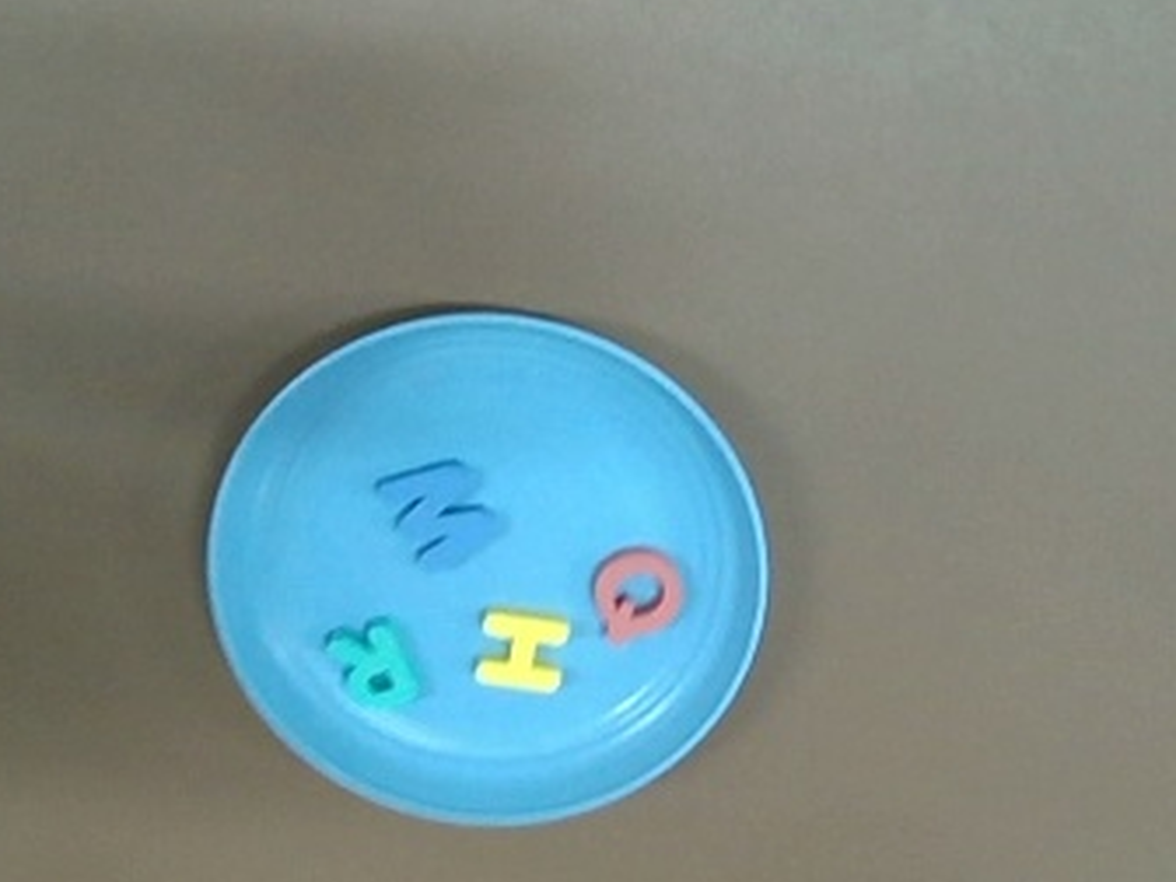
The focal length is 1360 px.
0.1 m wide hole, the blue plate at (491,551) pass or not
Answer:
no
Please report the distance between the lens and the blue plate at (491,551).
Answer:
Looks like 19.4 in.
